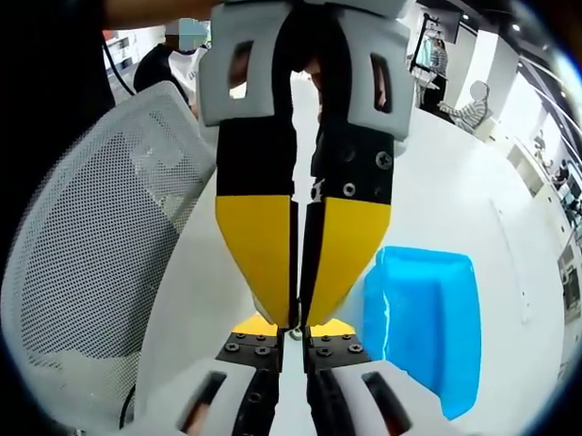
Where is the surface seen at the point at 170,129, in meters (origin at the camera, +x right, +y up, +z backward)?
(-0.162, 0.121, -0.215)

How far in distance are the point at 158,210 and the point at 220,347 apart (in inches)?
6.97

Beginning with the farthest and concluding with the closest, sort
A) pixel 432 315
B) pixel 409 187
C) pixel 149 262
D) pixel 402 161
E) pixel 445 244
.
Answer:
1. pixel 402 161
2. pixel 409 187
3. pixel 445 244
4. pixel 149 262
5. pixel 432 315

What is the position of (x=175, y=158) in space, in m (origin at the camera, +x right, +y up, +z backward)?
(-0.157, 0.082, -0.231)

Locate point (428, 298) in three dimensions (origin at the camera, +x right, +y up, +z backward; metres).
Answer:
(0.152, -0.089, -0.170)

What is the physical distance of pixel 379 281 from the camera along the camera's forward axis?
14.4 cm

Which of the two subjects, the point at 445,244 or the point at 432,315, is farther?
the point at 445,244

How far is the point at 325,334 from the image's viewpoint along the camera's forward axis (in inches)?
3.13

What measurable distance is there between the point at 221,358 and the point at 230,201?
6.0cm

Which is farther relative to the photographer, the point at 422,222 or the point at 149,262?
the point at 422,222

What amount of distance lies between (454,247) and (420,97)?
227.4 centimetres

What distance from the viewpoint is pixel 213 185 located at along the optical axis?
10.21 inches

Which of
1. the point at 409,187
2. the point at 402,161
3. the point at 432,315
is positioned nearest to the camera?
the point at 432,315

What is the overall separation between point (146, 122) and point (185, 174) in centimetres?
9.7

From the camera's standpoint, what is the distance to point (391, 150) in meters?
0.052

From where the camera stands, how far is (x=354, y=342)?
0.236ft

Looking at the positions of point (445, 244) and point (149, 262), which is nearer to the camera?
point (149, 262)

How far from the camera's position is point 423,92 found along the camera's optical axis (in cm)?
151.3

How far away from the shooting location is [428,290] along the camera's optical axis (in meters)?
0.175

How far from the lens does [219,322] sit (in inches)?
6.19

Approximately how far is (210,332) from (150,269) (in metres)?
0.115

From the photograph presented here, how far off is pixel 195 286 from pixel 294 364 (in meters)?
0.121

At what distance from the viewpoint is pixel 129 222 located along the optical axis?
17.4 cm
